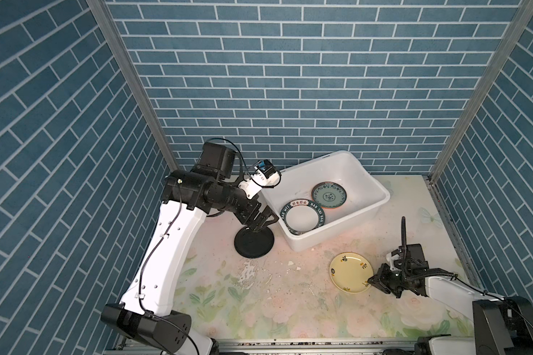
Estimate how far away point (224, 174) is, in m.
0.55
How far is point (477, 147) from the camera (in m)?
0.99
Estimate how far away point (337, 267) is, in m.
0.94
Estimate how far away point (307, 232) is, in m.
0.87
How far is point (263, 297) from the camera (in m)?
0.88
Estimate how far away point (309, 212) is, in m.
1.08
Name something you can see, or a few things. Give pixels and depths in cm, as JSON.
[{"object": "green rim plate", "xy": [301, 217], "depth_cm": 106.8}]
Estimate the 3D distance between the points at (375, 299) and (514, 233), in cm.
46.7
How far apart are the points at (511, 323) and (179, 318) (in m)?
0.59
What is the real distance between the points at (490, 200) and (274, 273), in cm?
78.6
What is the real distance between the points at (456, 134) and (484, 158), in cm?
17.8
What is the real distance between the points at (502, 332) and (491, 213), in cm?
59.9
